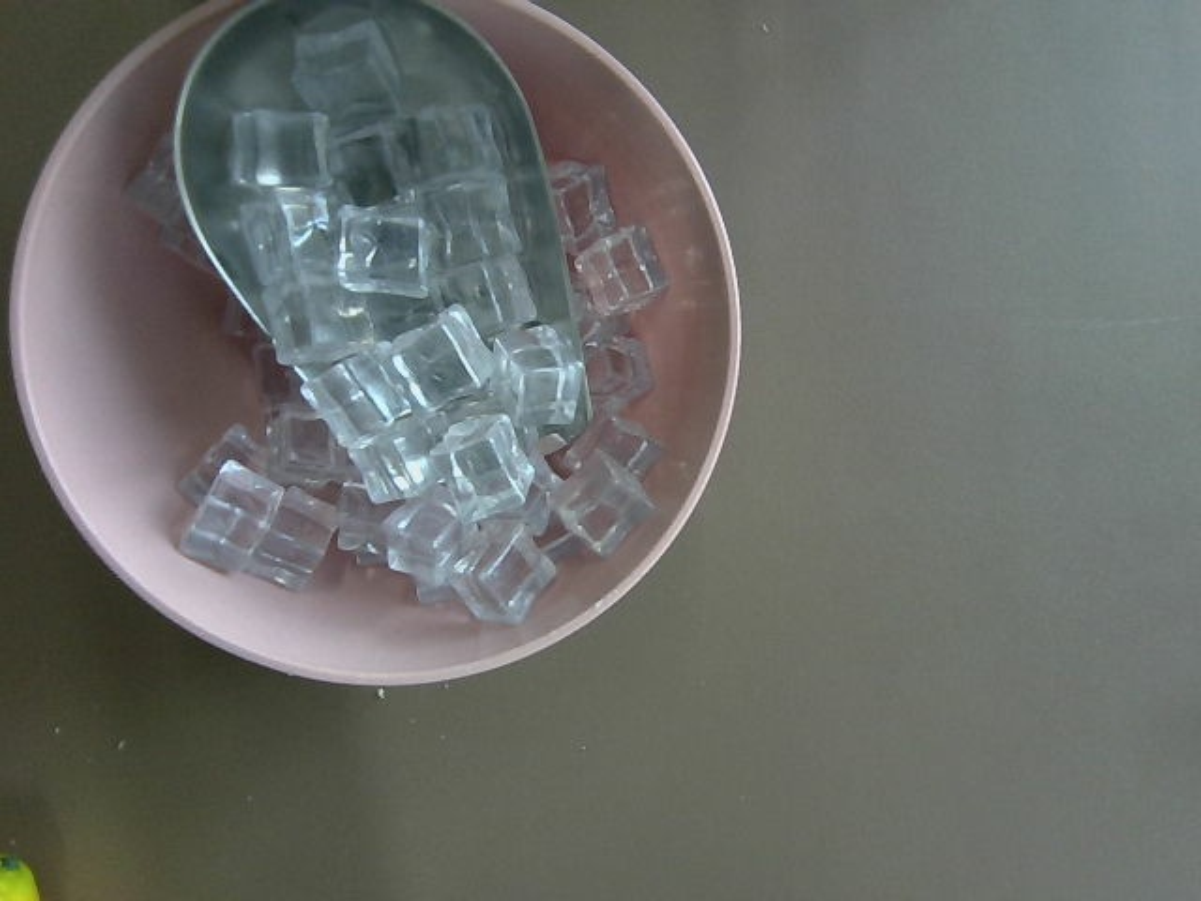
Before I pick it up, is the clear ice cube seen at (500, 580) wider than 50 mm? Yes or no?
No.
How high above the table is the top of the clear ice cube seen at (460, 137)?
94 mm.
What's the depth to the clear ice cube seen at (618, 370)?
302 mm.
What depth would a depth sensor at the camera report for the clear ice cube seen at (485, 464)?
251 mm.
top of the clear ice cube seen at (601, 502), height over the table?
76 mm.
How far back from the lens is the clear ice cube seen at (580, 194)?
290 mm.
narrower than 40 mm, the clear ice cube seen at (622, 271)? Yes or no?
Yes.
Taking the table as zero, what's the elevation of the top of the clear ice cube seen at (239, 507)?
70 mm.
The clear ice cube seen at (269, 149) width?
26 mm.
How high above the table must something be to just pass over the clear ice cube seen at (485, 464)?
92 mm.
